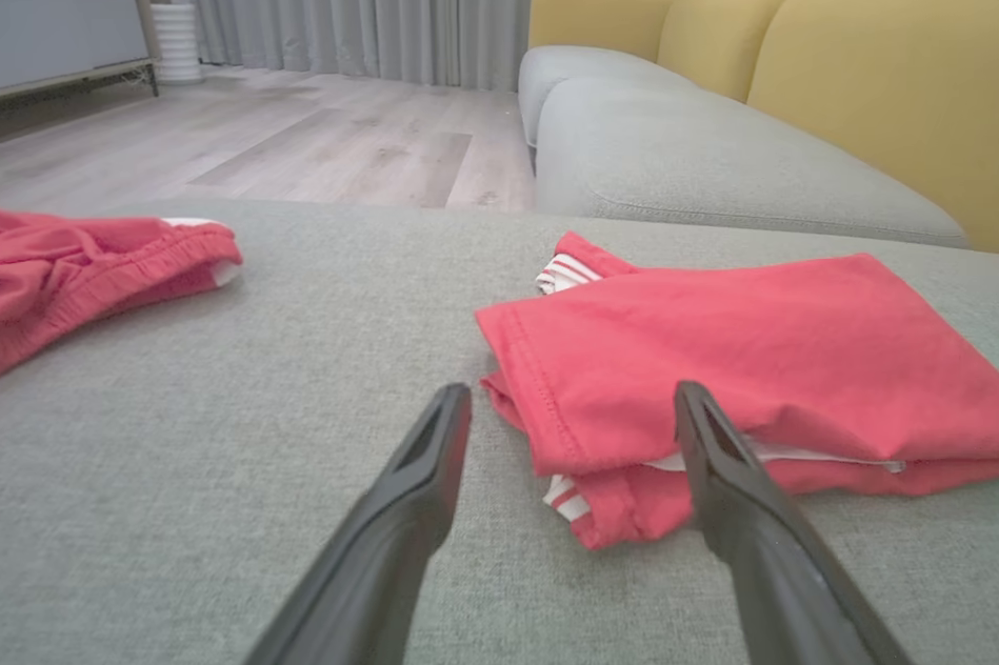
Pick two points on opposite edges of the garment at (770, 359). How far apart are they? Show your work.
Real span ≈ 20.5 cm
Endpoints: (492, 405), (953, 329)
Apparent span = √((953 - 492)² + (405 - 329)²) = 467 px
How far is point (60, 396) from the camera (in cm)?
19.4
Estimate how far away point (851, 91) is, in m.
1.031
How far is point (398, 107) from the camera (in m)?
2.526
